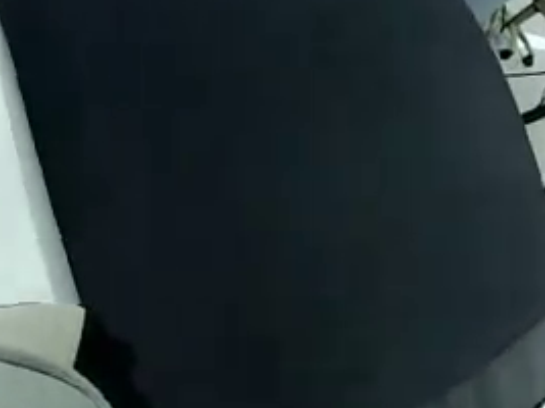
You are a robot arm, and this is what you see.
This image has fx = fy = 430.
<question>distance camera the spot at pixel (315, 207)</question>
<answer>437 mm</answer>
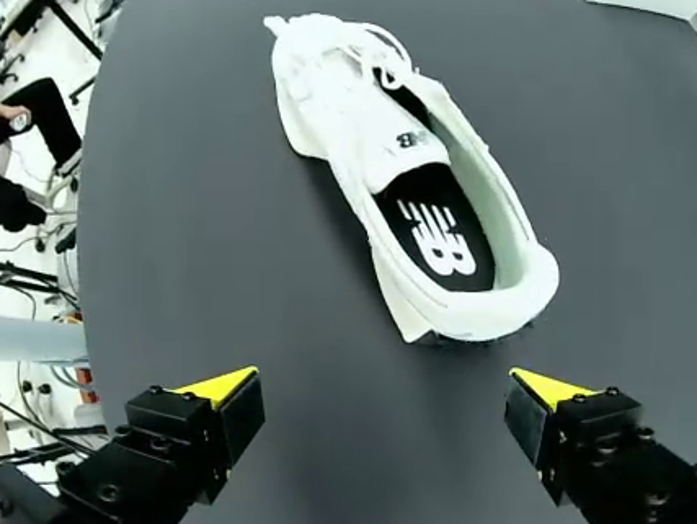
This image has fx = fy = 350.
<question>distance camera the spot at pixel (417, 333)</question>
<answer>216 mm</answer>
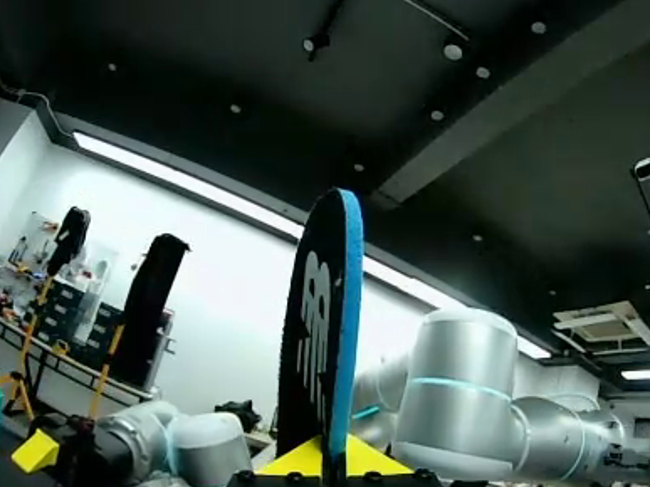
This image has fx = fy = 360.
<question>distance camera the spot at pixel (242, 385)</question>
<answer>2869 mm</answer>
